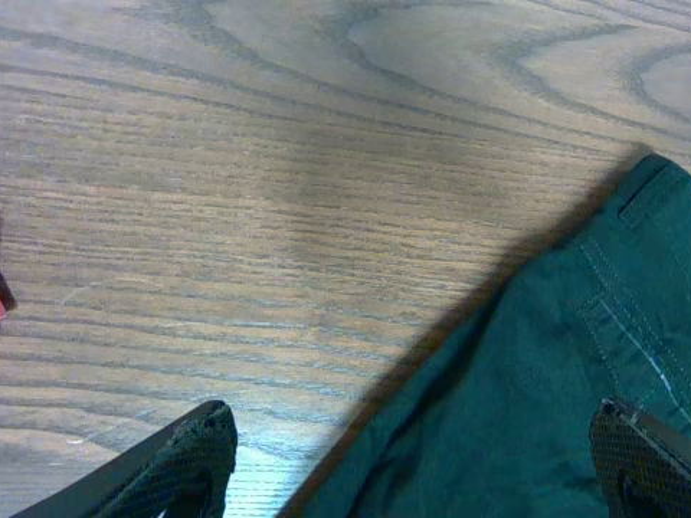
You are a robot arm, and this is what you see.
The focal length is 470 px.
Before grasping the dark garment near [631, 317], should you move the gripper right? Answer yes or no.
yes

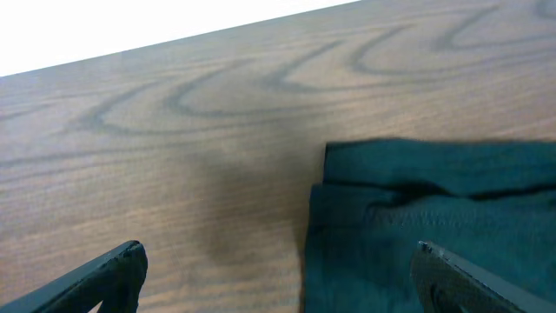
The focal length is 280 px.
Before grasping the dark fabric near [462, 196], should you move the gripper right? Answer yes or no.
yes

